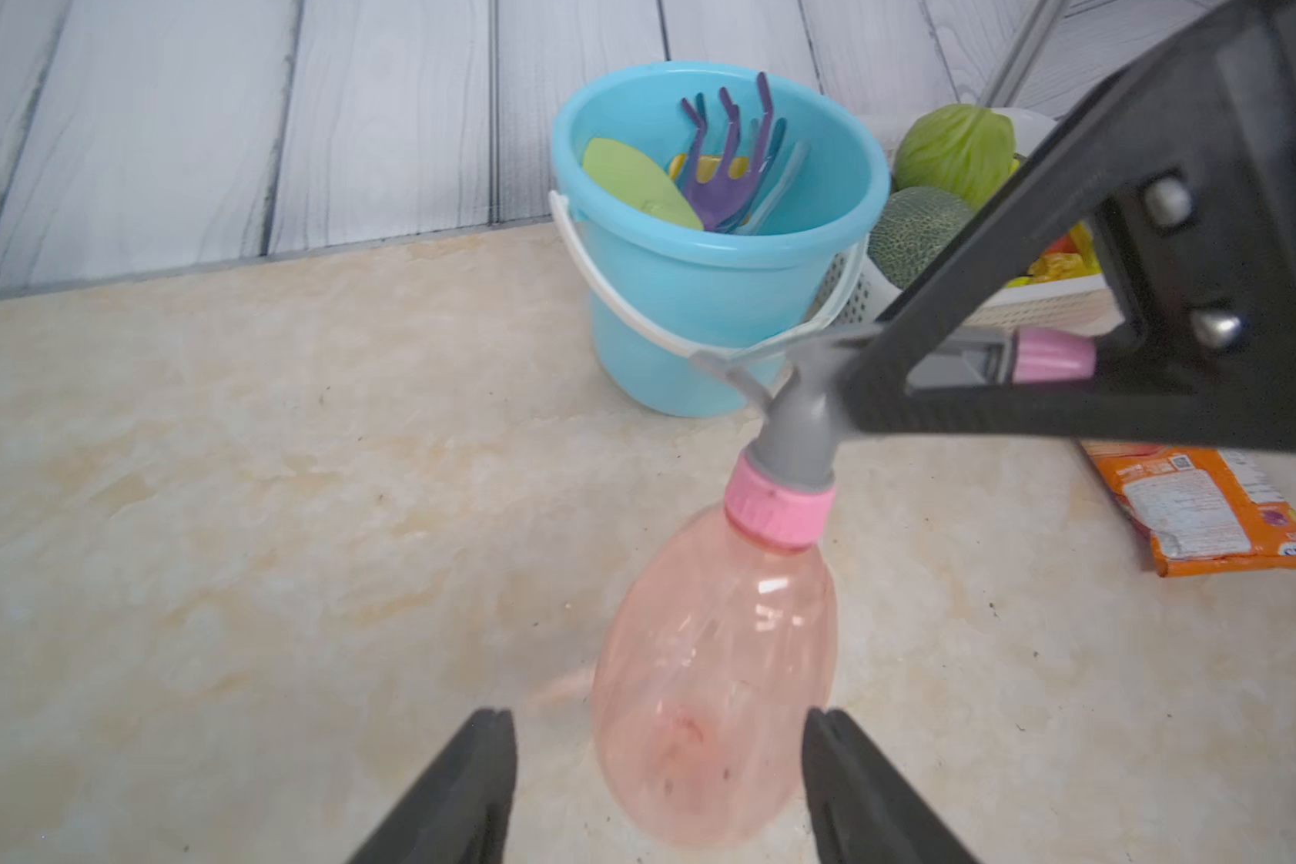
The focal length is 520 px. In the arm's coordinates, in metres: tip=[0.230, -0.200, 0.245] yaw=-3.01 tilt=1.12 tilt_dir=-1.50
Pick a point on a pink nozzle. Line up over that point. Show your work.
Pink nozzle: at (777, 513)
Spot straight below the gripper: (595, 803)
Error right in the picture: about 0.035 m
Error up in the picture: about 0.047 m
Picture right, in the arm's axes = (cos(yaw), sin(yaw)) = (cos(-3.01), sin(-3.01)) = (-0.991, -0.131)
Picture up, in the arm's axes = (-sin(yaw), cos(yaw)) = (0.131, -0.991)
Move = error right * picture right + error up * picture up = 0.035 * (-0.991, -0.131) + 0.047 * (0.131, -0.991) = (-0.029, -0.051) m
Goal = tip + move = (0.230, -0.200) + (-0.029, -0.051) = (0.201, -0.251) m
Distance to move = sqrt((-0.029)^2 + (-0.051)^2) = 0.059 m
Lined up already (within 0.02 m)? 0.059 >= 0.02, so no
